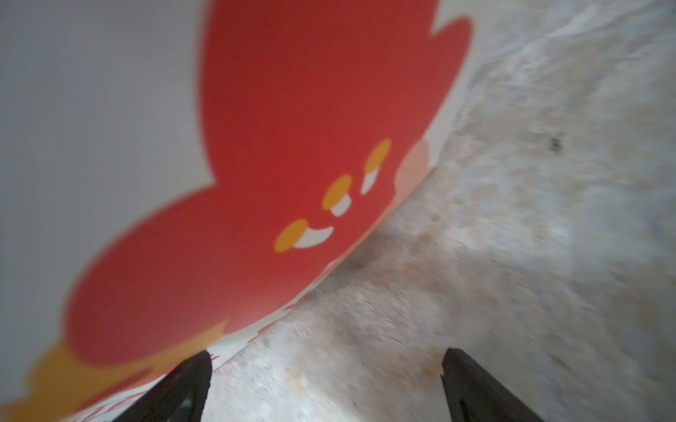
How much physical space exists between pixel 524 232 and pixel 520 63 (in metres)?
0.09

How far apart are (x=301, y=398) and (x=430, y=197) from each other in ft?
0.43

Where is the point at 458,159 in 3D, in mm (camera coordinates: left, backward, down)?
(-75, -133, -35)

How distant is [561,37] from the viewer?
127 mm

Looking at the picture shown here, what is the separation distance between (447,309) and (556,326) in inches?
1.58

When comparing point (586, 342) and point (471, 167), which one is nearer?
point (586, 342)

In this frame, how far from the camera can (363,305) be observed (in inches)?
5.33

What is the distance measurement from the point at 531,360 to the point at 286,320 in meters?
0.12

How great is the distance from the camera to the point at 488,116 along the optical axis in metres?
0.13

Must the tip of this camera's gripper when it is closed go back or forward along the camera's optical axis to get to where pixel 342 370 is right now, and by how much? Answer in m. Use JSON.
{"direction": "forward", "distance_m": 0.036}

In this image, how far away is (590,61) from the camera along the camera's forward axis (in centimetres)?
11.8

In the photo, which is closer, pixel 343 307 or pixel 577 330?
pixel 577 330

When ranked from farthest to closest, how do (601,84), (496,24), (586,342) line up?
(496,24)
(601,84)
(586,342)

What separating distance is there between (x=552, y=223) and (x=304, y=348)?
141 millimetres

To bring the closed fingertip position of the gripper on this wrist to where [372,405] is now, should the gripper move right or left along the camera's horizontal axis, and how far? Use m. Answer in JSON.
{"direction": "right", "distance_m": 0.025}

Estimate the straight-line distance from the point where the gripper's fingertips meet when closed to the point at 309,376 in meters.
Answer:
0.06

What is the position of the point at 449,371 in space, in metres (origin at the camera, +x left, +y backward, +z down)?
(-0.045, -0.086, 0.050)

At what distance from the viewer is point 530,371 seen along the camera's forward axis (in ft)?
0.32

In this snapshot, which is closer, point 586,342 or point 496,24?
point 586,342

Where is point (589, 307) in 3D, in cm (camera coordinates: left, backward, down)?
(-10.5, -9.4, 3.0)

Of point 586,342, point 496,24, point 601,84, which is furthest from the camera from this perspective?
point 496,24

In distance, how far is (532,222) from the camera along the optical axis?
110 mm

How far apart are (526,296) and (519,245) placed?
0.071ft

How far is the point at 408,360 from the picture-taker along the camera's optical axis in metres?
0.12

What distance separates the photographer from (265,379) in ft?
0.49

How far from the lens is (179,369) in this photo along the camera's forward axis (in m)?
0.08

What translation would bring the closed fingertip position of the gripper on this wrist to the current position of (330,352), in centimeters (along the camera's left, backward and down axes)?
(-0.4, -4.2, 1.8)
